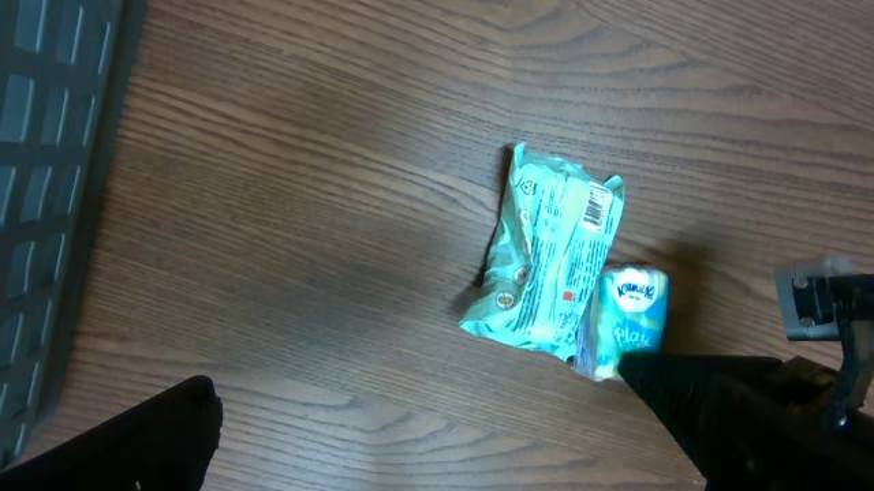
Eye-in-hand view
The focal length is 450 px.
alignment offset from the tool axis to the grey slatted bin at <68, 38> (centimetres): left by 15.9 / up by 7.0
gripper lateral delta to the teal packet at <560, 206> (centimetres): right by 7.4
the teal packet at <560, 206> forward offset from the jaw tips along the gripper's axis (centimetres): 18.2
remaining stroke from the jaw tips to the grey slatted bin (centimetres): 13.8
